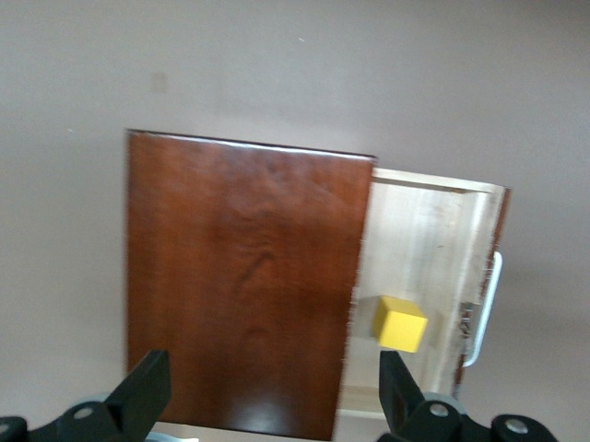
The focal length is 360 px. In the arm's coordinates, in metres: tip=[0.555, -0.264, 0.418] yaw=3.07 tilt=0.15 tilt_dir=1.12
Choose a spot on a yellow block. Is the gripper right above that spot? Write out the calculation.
Yellow block: at (400, 321)
Where the gripper would land: (299, 236)
Offset right in the image ~ 0.118 m
Offset up in the image ~ -0.118 m
Image right, in the arm's axes = (cos(yaw), sin(yaw)) = (cos(3.07), sin(3.07)) = (-0.997, 0.072)
Image up, in the arm's axes = (-sin(yaw), cos(yaw)) = (-0.072, -0.997)
Move = offset right * image right + offset up * image up = 0.118 * (-0.997, 0.072) + (-0.118) * (-0.072, -0.997) = (-0.109, 0.126) m
Goal = tip + move = (0.555, -0.264) + (-0.109, 0.126) = (0.446, -0.138) m
Distance to move = sqrt((-0.109)**2 + 0.126**2) = 0.167 m
Lined up (within 0.02 m)? 0.167 >= 0.02, so no
